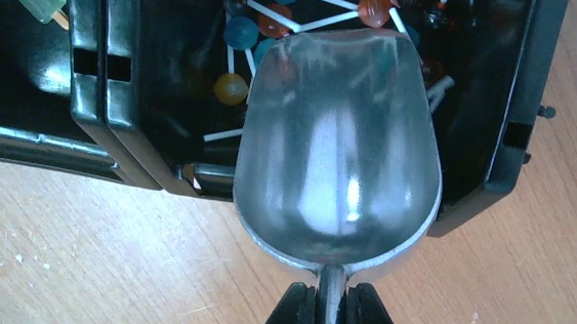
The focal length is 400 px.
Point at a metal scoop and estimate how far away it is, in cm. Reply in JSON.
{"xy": [338, 175], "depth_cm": 10.3}
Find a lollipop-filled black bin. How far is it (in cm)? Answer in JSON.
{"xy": [495, 45], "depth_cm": 12.3}
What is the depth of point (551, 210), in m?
0.199
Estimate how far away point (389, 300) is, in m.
0.218
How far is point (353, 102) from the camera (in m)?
0.110
